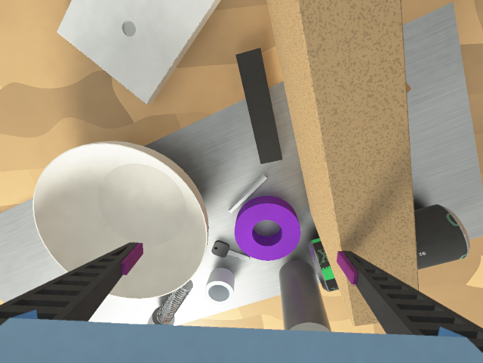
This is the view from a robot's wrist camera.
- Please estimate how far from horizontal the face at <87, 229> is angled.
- 42°
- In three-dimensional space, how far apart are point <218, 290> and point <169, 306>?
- 6 cm
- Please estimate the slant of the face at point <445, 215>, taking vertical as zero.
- 22°
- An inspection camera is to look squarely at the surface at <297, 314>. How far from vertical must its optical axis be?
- 90°
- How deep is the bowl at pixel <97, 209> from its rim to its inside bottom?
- 5 cm
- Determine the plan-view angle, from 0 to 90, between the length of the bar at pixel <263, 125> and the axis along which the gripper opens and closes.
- 74°
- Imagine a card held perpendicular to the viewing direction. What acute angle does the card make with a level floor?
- 21°
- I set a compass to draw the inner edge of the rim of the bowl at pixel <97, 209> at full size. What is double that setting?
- 16 cm
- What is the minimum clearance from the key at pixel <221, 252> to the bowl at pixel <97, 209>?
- 3 cm
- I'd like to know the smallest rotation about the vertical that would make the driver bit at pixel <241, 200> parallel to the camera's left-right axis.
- 47°
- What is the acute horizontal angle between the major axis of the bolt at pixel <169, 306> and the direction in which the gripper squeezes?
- 61°
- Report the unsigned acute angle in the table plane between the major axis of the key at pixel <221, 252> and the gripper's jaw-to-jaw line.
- 20°
